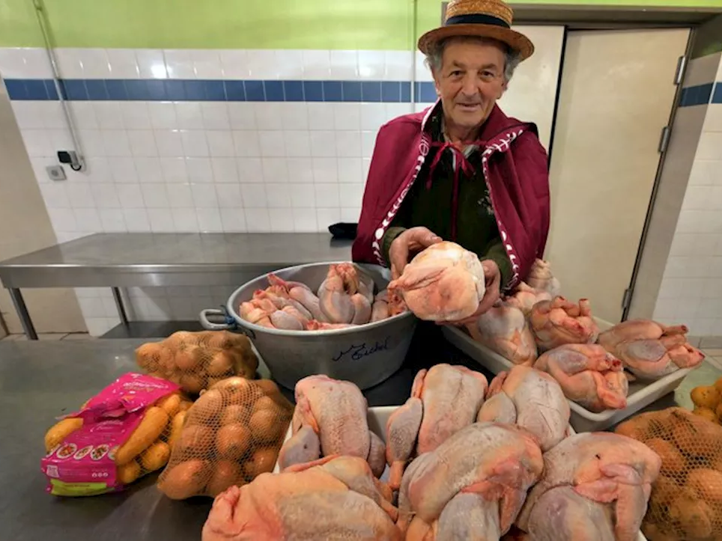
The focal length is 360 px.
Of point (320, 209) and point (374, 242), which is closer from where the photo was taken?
point (374, 242)

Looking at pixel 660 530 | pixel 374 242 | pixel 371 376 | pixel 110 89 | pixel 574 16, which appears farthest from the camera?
pixel 110 89

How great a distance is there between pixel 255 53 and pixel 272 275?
77.8 inches

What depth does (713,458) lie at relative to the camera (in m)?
0.49

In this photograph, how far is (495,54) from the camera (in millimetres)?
855

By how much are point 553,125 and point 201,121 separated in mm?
2419

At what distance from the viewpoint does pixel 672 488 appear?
0.48 meters

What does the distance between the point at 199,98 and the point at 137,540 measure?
8.11 feet

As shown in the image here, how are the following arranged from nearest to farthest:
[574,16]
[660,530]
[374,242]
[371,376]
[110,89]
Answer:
[660,530]
[371,376]
[374,242]
[574,16]
[110,89]

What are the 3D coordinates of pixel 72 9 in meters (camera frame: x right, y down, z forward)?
(-1.65, -1.53, 2.37)

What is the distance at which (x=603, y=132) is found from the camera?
94.3 inches

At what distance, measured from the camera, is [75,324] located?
3483 mm

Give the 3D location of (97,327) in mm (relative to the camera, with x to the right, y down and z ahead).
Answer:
(-2045, 453, 3186)

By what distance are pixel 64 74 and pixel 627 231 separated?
3.96 m

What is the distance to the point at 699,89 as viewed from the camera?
2.05 metres

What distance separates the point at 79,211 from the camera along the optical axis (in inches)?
111

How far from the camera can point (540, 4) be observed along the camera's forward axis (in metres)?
2.02

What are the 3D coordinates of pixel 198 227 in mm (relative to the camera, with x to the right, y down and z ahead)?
(-1135, -306, 2779)

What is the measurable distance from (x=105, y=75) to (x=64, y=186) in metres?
0.81

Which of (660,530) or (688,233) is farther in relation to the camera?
(688,233)

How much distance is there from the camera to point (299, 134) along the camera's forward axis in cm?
248

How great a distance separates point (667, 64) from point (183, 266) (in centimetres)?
330

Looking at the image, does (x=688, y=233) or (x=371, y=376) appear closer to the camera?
(x=371, y=376)
